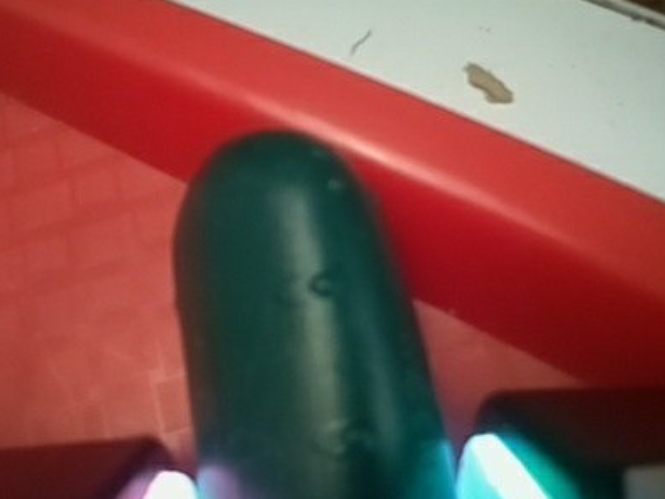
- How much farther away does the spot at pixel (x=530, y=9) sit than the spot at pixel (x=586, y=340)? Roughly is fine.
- Looks like 3 cm.
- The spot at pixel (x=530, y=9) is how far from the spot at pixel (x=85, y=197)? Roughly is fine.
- I get 8 cm.
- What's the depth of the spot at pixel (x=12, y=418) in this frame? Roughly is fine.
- 7 cm, roughly.
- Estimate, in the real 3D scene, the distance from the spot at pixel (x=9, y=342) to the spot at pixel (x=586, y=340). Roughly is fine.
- Approximately 8 cm.
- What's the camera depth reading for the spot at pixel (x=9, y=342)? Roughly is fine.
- The camera is 8 cm from the spot at pixel (x=9, y=342).
